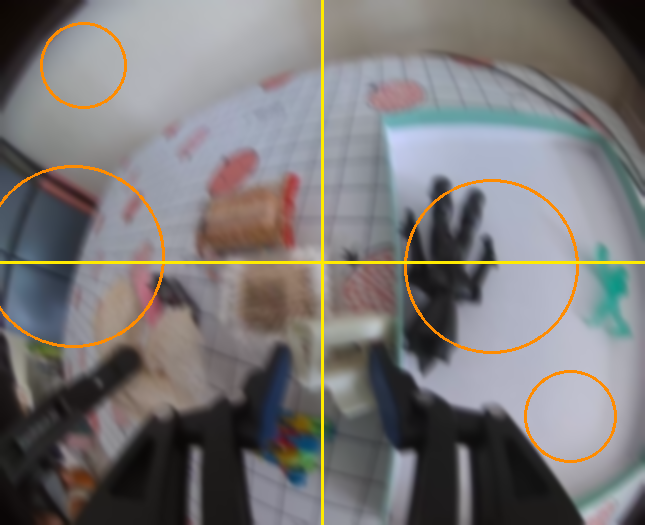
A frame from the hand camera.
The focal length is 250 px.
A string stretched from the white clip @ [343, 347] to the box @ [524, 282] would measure 12 centimeters.
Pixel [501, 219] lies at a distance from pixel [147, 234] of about 41 centimeters.
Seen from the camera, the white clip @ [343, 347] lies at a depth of 11 centimeters.
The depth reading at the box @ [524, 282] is 12 centimeters.
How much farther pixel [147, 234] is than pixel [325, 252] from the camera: 13 centimeters.
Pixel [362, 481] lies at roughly 12 centimeters from the camera.
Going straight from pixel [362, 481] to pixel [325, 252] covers 15 centimeters.
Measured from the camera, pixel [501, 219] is 13 centimeters away.
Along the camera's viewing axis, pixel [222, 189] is 24 centimeters out.
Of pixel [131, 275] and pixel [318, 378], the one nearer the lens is pixel [318, 378].
